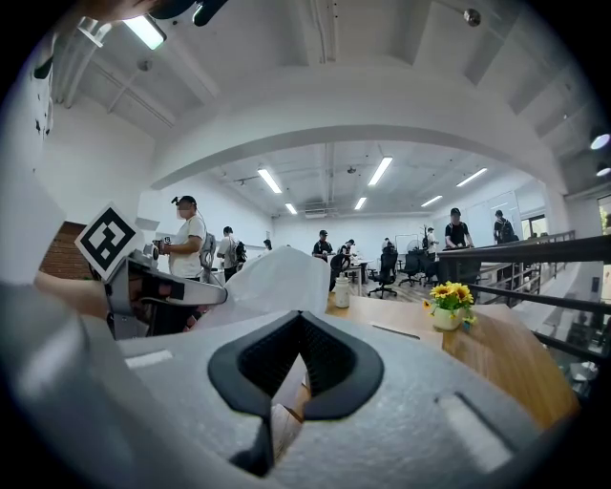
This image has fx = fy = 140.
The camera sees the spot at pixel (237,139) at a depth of 123 cm.
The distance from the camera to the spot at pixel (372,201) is 566 cm.
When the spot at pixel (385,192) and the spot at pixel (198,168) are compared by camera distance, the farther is the spot at pixel (385,192).
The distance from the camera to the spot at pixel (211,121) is 136 cm.
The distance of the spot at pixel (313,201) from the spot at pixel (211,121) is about 491 cm.
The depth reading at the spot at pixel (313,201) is 600 cm.
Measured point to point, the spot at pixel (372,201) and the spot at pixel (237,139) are 574 cm apart.
